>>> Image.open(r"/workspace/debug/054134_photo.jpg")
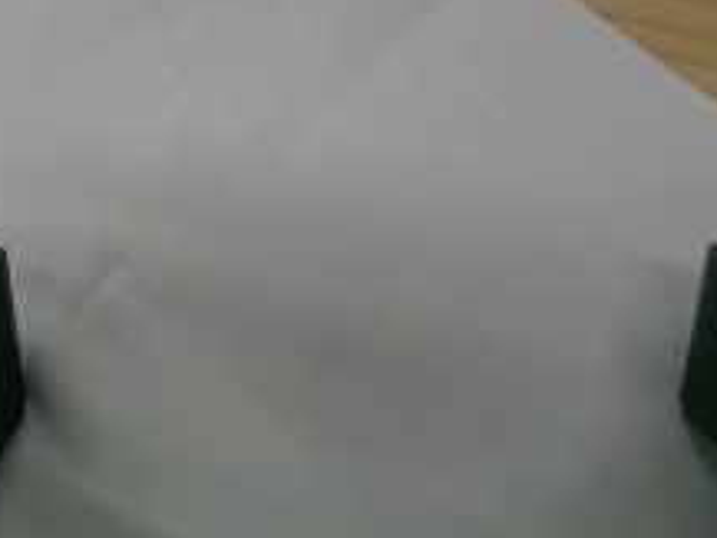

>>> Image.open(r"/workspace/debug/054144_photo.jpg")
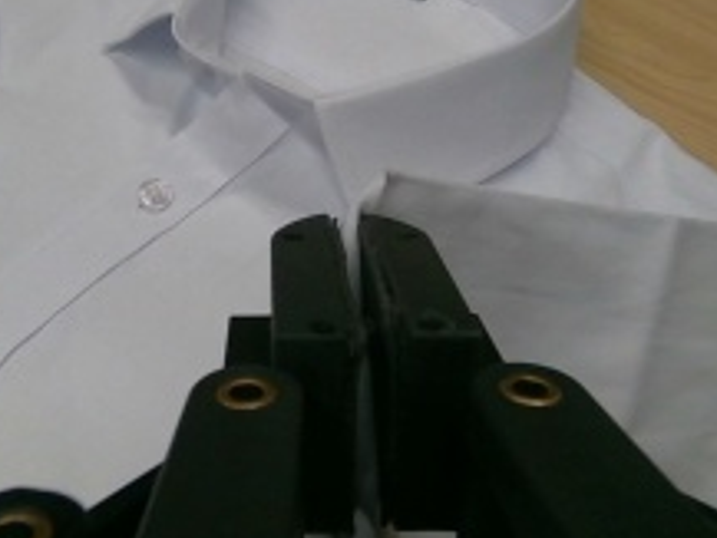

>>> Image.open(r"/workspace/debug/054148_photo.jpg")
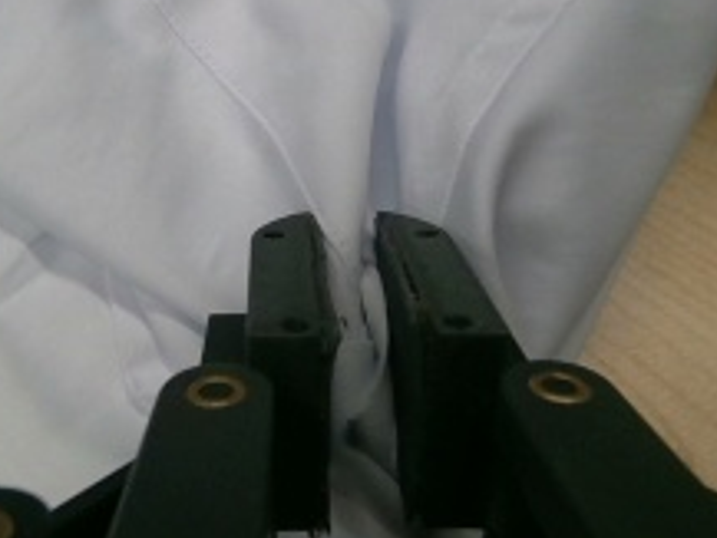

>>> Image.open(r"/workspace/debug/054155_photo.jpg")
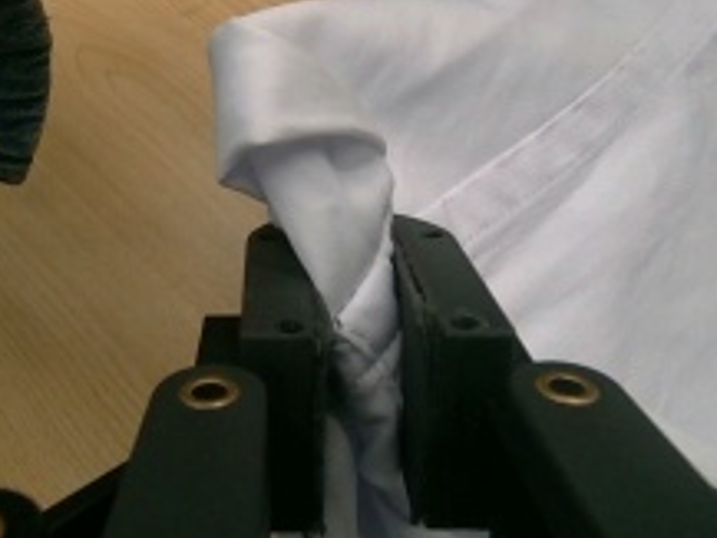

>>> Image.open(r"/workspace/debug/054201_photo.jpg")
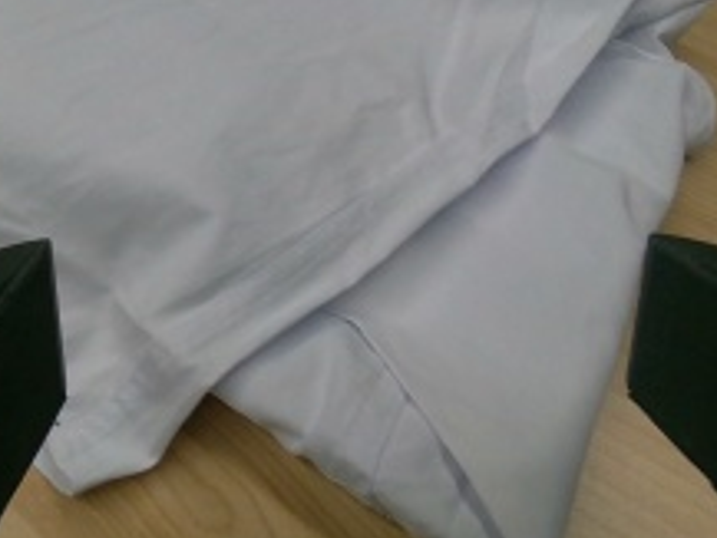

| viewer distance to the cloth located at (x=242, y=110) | 8.5 inches |
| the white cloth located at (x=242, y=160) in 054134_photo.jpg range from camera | 4.5 inches |
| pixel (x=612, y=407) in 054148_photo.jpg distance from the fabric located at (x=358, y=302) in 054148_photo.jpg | 1.3 inches |
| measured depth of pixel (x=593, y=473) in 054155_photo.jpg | 2.5 inches |
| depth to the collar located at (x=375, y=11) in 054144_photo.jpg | 11.3 inches |
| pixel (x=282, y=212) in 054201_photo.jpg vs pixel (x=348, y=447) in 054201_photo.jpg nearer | pixel (x=348, y=447) in 054201_photo.jpg |
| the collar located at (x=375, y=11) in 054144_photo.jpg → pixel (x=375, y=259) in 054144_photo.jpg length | 8.4 inches |
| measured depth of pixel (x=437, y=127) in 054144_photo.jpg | 8.9 inches |
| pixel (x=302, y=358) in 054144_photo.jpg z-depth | 3.1 inches |
